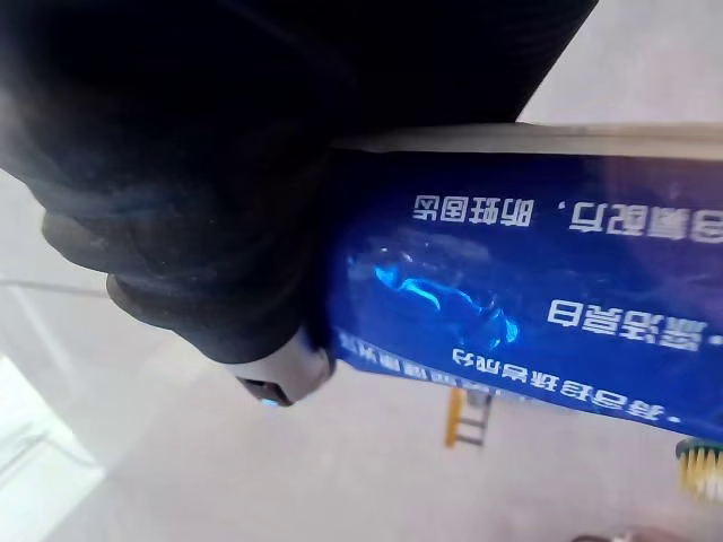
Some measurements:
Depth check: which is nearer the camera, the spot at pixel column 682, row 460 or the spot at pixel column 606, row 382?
the spot at pixel column 606, row 382
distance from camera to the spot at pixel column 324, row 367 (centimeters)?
9.8 centimetres
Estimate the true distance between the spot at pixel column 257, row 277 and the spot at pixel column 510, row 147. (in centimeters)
5.3 centimetres
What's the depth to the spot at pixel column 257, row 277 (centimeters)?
6.7 centimetres
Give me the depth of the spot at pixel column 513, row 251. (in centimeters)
6.3 centimetres
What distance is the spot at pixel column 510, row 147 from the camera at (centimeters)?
6.2 centimetres
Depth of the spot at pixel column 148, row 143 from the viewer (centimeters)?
4.3 centimetres
